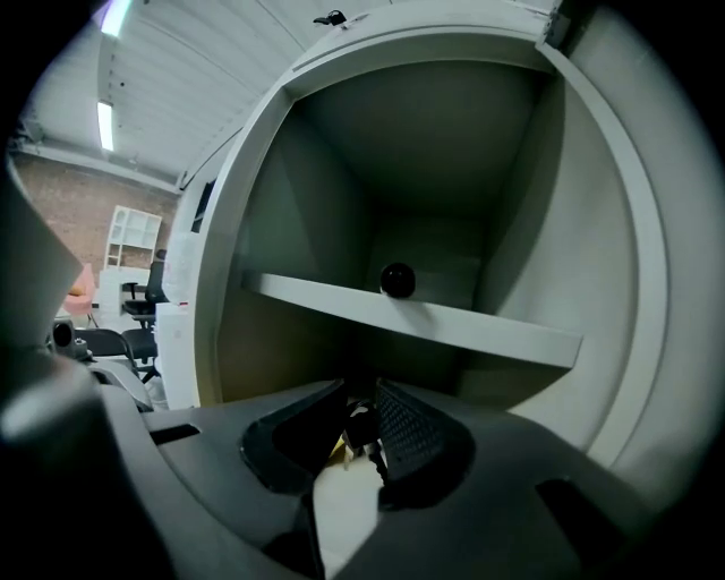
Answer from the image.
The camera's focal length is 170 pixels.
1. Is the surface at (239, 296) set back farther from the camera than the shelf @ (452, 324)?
Yes
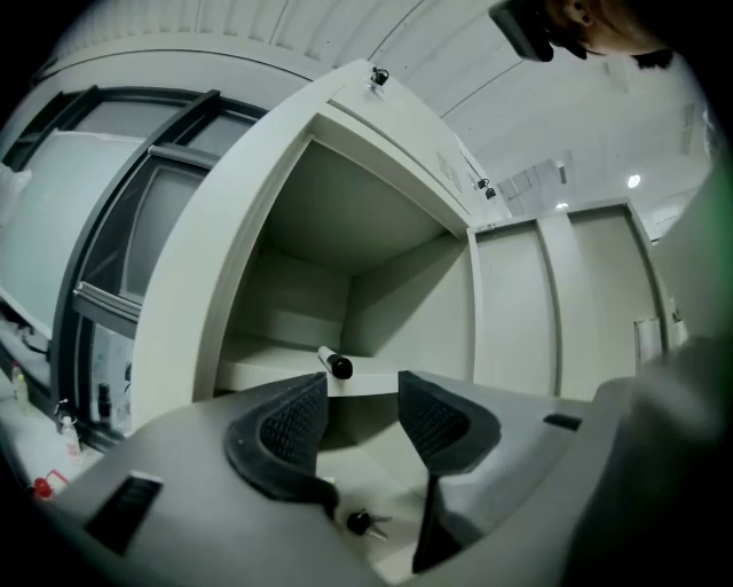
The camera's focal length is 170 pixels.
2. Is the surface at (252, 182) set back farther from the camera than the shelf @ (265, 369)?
No
